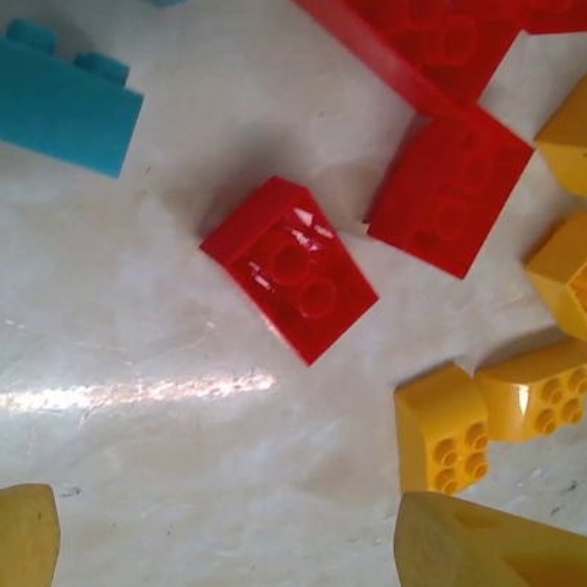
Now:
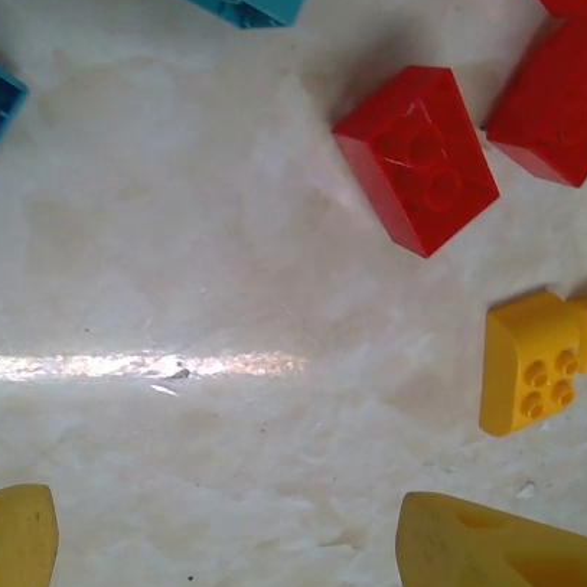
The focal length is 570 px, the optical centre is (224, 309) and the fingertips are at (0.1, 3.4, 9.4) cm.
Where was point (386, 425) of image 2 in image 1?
[301, 510]
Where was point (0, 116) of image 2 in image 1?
out of view
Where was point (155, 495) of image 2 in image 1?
out of view
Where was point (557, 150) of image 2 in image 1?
[436, 245]
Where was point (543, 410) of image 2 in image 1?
[457, 485]
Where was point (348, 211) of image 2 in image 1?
[230, 316]
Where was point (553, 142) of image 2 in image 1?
[431, 236]
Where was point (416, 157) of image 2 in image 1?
[282, 274]
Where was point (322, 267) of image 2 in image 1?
[210, 372]
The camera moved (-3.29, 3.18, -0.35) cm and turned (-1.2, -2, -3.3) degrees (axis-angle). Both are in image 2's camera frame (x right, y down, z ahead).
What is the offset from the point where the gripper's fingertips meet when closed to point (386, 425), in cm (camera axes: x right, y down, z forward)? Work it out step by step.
Match in image 1: (301, 510)
Lens distortion: small
With the camera's turn undone = (301, 510) rotated by (1.2, 2, 3.3) degrees = (309, 502)
Parallax in x = 309 - 386 = -77 px
Pixels from centre = 309 - 224 = 85 px
Depth = (focal length * move right - pixels from centre * move ahead) / parallax = (570 * (-3.29) - 85 * (-0.35)) / (-77) = (-1875.3 - (-29.75)) / (-77) = -1845.55 / (-77) = 24.0 cm
Right of the camera = (x - centre x) * depth / focal length = (386 - 224) * 24.0 / 570 = 6.8 cm
Down from the camera = (y - centre y) * depth / focal length = (425 - 309) * 24.0 / 570 = 4.9 cm
Offset = (right, down, depth) - fingertips = (6.8, 4.9, 24.0) - (0.1, 3.4, 9.4) = (6.7, 1.5, 14.6) cm
Between the fingers? no
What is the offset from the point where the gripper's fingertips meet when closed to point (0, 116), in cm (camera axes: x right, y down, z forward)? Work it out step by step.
Match in image 1: out of view, so can't triangulate
Estimated depth ~ 12.5 cm
Right of the camera = (x - centre x) * depth / focal length = (0 - 224) * 12.5 / 570 = -4.9 cm
Down from the camera = (y - centre y) * depth / focal length = (116 - 309) * 12.5 / 570 = -4.2 cm
Offset = (right, down, depth) - fingertips = (-4.9, -4.2, 12.5) - (0.1, 3.4, 9.4) = (-5.0, -7.6, 3.1) cm
Between the fingers? no
